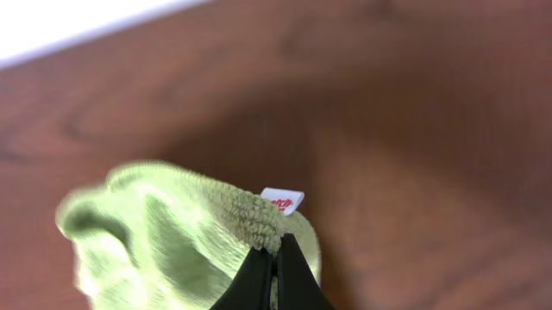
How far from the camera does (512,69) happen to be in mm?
240

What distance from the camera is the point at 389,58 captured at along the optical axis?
0.851 ft

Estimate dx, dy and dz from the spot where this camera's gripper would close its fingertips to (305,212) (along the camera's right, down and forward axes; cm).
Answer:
(2.8, 1.5, 14.3)

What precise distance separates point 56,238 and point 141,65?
0.19 meters

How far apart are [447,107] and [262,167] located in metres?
0.17

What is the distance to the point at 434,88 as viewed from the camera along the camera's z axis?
24.6 cm

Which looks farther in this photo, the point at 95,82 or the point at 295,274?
the point at 95,82

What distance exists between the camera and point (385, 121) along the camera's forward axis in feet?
0.81

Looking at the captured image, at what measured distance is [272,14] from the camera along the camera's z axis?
0.29 metres

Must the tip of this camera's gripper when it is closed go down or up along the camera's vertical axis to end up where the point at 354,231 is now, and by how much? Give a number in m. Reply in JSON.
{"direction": "down", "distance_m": 0.028}

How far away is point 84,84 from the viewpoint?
30.8 cm

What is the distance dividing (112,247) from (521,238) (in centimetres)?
32.7

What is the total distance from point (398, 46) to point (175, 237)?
0.26 meters

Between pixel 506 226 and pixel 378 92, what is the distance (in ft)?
0.48

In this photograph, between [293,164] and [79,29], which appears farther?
[79,29]

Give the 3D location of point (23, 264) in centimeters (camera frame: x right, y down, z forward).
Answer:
(-24.0, 10.7, 26.6)

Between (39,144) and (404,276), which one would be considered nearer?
(404,276)

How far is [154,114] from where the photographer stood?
0.28 metres

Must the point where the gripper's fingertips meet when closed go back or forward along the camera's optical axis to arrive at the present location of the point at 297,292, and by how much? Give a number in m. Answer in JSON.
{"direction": "back", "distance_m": 0.036}

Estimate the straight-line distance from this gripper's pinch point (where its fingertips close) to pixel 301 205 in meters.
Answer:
0.15

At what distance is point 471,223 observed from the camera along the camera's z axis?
0.709ft

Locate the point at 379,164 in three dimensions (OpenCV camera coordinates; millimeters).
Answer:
(90, 9, 238)

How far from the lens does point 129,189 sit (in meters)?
0.23

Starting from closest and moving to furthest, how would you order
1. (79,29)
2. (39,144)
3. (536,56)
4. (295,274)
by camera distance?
(295,274)
(536,56)
(39,144)
(79,29)

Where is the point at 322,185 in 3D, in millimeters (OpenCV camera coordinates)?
(42, 27, 241)

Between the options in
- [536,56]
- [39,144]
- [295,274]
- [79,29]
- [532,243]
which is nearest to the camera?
[295,274]

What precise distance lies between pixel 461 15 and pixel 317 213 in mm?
227
